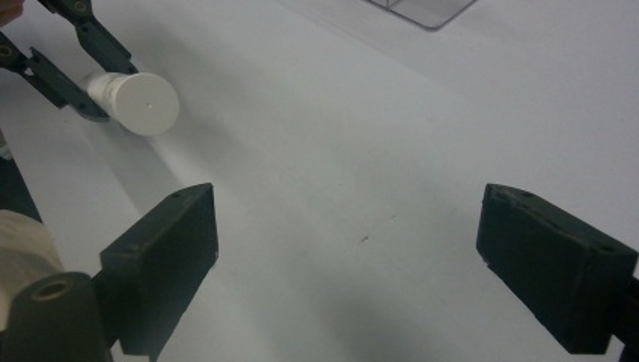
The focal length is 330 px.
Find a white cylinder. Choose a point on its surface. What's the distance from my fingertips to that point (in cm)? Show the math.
Where the fingertips would meet: pixel (344, 199), depth ≈ 11.2 cm
White cylinder: pixel (136, 97), depth ≈ 13.9 cm
Forward = object depth - fingertip depth = 13.9 - 11.2 = 2.7 cm
Right of the fingertips ≈ -8.7 cm
Down from the fingertips ≈ -4.2 cm
Distance = √(forward² + right² + down²) = √(2.7² + (-8.7)² + (-4.2)²) = 10.0 cm
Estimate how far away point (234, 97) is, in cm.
21.8
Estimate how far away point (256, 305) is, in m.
0.147
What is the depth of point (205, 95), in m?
0.222
